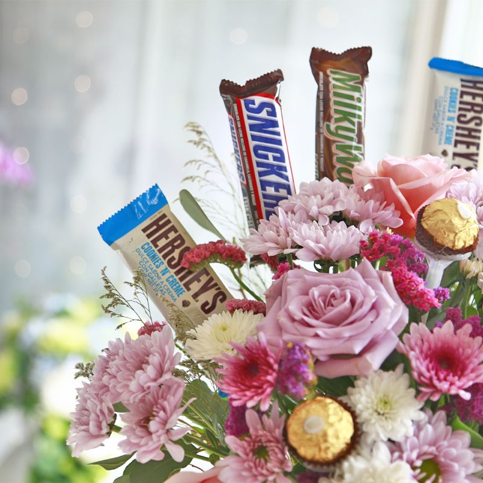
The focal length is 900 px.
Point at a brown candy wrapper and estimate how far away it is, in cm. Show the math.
Location: (259, 144)
Endpoints: (252, 79), (268, 218)
Size in the image = √((268 - 252)² + (218 - 79)²) = 140 px
Physical size ≈ 8.8 cm
Depth = focal length · physical size / size in the image = 900 · 8.8 / 140 = 56.6 cm
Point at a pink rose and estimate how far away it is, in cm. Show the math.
Location: (337, 317)
Endpoints: (267, 307), (404, 326)
Size in the image = √((404 - 267)² + (326 - 307)²) = 138 px
Physical size ≈ 6.5 cm
Depth = focal length · physical size / size in the image = 900 · 6.5 / 138 = 42.4 cm
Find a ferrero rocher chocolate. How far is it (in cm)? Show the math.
Location: (320, 430)
Endpoints: (285, 431), (355, 430)
Size in the image = √((355 - 285)² + (431 - 430)²) = 70 px
Physical size ≈ 3.1 cm
Depth = focal length · physical size / size in the image = 900 · 3.1 / 70 = 39.9 cm
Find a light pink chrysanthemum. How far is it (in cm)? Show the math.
Location: (155, 423)
Endpoints: (138, 460), (176, 377)
Size in the image = √((176 - 138)² + (460 - 377)²) = 91 px
Physical size ≈ 4.5 cm
Depth = focal length · physical size / size in the image = 900 · 4.5 / 91 = 44.5 cm
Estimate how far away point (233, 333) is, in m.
0.457
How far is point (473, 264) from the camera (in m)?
0.475
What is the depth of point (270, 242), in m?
0.486
